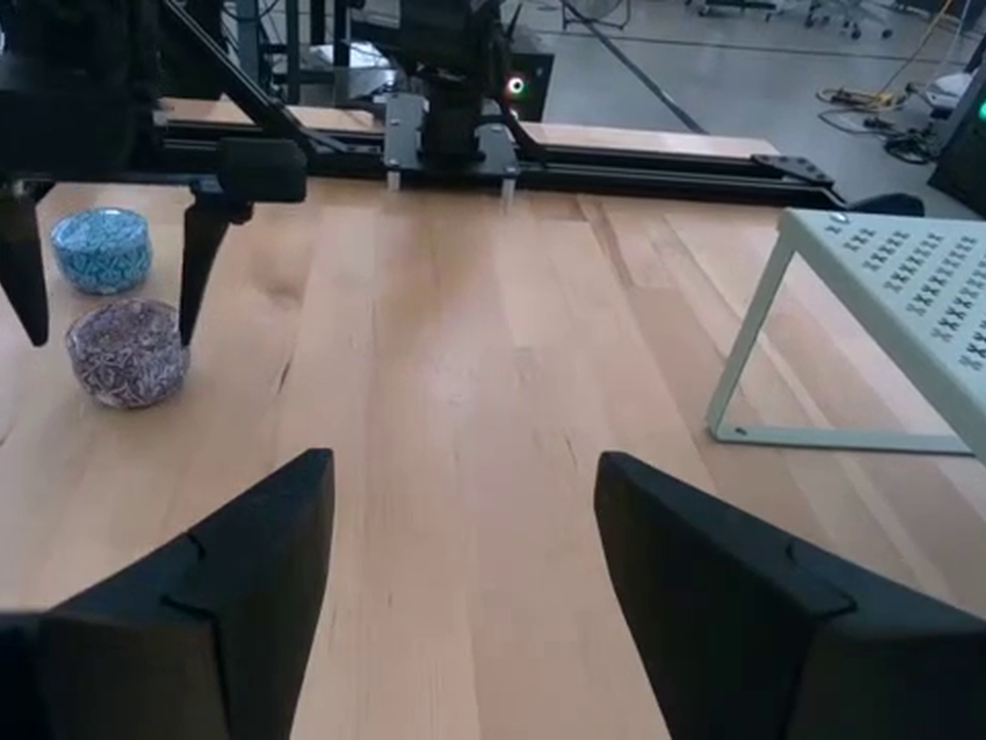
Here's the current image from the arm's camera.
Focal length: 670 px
<question>How far must I push the gripper forward so the fingertips line up with the round blue patterned tin at <99, 235>?</question>
<answer>approx. 348 mm</answer>
<question>How far is the round blue patterned tin at <99, 235> displaced sideways from the gripper fingers?</question>
<answer>left: 218 mm</answer>
